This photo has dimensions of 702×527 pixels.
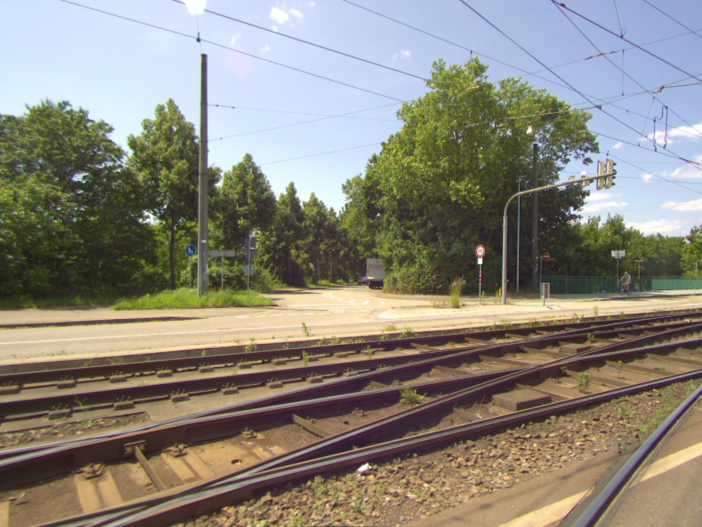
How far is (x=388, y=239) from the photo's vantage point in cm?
4186

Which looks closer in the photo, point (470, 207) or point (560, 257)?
point (470, 207)

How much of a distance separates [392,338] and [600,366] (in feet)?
12.9

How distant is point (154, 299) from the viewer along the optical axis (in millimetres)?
18545

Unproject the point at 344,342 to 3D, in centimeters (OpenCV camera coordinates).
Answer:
(-13, 157, 892)

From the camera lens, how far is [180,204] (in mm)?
25541

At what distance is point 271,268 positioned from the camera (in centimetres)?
5264

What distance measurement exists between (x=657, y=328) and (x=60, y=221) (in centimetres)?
2210

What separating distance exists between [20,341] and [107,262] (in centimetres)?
1717

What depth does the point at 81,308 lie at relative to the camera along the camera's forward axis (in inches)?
597

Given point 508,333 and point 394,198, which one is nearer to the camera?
point 508,333

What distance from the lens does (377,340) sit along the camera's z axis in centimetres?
935

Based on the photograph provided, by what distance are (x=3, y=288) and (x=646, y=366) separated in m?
23.4

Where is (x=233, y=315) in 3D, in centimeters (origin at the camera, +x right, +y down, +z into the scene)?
(-396, 168, 1446)

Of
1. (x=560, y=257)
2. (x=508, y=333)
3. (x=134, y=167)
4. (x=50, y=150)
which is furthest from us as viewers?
(x=560, y=257)

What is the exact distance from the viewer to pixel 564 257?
36132 mm

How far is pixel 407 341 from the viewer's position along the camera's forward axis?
381 inches

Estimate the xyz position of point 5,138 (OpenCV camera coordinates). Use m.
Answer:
(-17.82, -6.16, 21.95)

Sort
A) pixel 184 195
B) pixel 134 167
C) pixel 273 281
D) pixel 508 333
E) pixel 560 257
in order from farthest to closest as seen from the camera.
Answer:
pixel 273 281 → pixel 560 257 → pixel 184 195 → pixel 134 167 → pixel 508 333

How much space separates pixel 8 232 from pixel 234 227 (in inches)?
796

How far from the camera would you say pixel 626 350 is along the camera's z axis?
8.71 m

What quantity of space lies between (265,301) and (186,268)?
19.2 m
